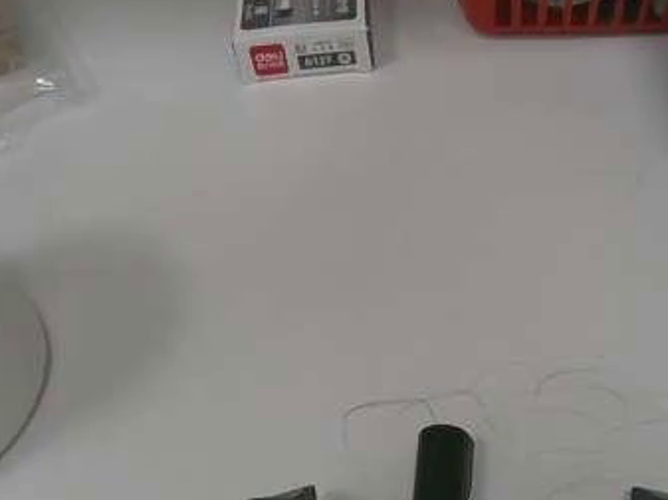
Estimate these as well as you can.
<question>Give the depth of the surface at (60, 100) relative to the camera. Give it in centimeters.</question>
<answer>About 36.5 centimeters from the camera.</answer>
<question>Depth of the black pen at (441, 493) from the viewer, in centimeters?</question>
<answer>20.5 centimeters, roughly.</answer>
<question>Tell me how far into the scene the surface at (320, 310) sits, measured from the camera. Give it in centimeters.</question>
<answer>Maybe 26.9 centimeters.</answer>
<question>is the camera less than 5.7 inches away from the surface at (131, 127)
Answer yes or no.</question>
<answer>no</answer>
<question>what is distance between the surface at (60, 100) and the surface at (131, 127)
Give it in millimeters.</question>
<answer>It's about 40 millimeters.</answer>
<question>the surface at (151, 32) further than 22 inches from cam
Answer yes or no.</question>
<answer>no</answer>
